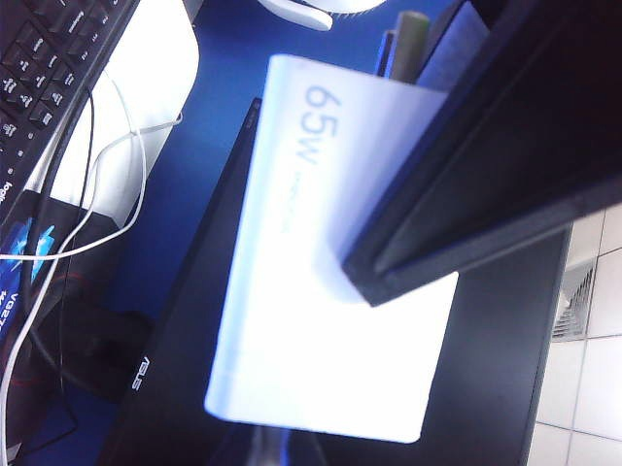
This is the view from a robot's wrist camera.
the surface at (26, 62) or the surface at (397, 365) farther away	surface at (26, 62)
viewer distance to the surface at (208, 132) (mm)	673
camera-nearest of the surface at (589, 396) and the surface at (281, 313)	surface at (281, 313)
